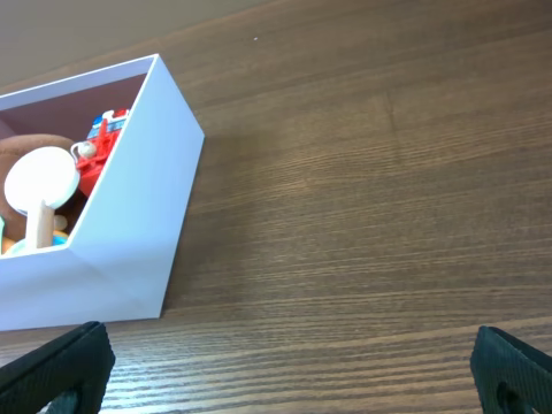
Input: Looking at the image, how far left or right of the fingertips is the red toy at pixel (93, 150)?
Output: Roughly 14.9 cm to the left.
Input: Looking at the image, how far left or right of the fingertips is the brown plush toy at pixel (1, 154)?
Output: Roughly 21.4 cm to the left.
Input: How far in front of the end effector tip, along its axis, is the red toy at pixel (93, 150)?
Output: Something like 19.7 cm.
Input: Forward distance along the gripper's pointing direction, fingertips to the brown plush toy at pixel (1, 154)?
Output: 18.9 cm in the pointing direction.
